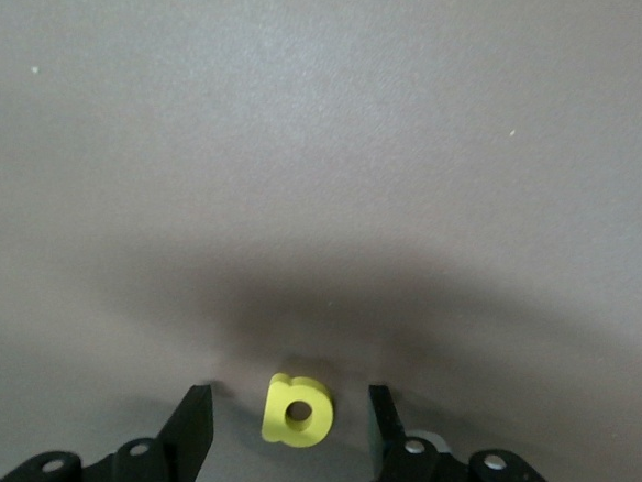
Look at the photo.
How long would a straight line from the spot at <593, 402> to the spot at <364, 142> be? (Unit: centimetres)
About 12.8 centimetres
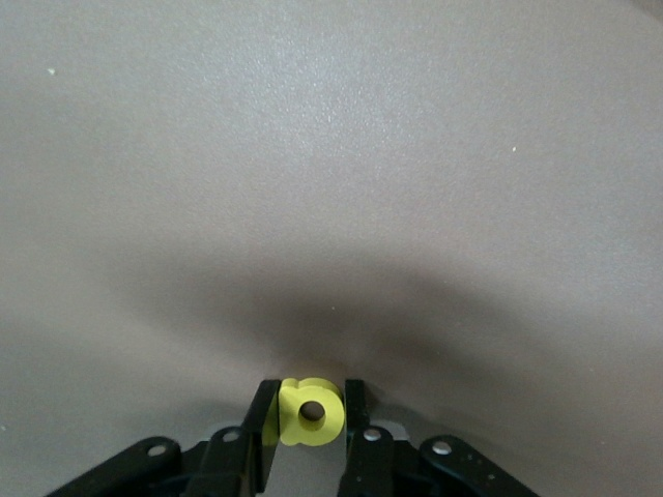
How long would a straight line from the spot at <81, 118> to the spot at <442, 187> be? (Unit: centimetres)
About 13.2 centimetres
